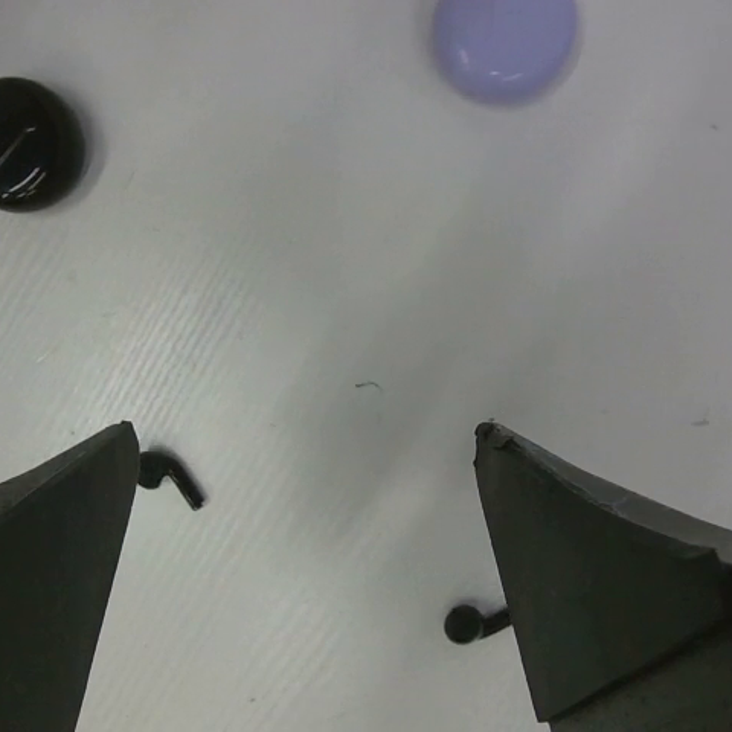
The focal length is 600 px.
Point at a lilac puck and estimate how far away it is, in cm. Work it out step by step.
Location: (500, 49)
Endpoints: (435, 51), (572, 51)
Span in pixels = 572 - 435 = 137 px
Actual span ≈ 4.6 cm
Distance from the camera = focal length · actual span / span in pixels = 600 · 4.6 / 137 = 20.1 cm
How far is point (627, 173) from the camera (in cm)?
21.7
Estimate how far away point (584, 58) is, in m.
0.215
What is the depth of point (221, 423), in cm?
23.4
